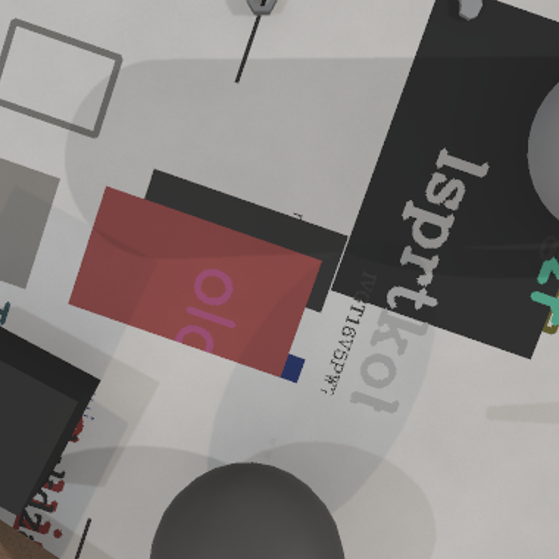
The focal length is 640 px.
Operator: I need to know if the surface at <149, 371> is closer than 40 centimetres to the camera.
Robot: yes
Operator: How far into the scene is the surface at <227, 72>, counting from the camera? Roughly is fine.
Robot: The camera is 23 centimetres from the surface at <227, 72>.
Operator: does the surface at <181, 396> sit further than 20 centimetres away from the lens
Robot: yes
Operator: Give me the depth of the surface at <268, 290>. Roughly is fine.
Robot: 24 centimetres or so.
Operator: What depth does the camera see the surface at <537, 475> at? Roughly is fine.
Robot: I'd estimate 25 centimetres.
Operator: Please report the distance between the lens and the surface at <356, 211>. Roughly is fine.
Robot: The depth is 24 centimetres.
